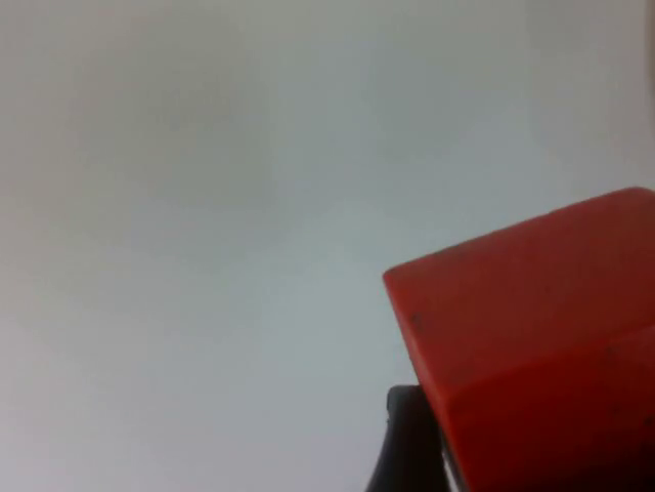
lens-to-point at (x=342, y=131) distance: 260 mm.
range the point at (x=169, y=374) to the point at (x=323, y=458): 78 mm.
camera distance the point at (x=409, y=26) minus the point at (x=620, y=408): 181 mm.
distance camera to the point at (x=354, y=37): 256 mm.
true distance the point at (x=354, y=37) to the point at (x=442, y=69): 41 mm.
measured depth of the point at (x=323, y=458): 278 mm.
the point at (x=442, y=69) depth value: 268 mm.
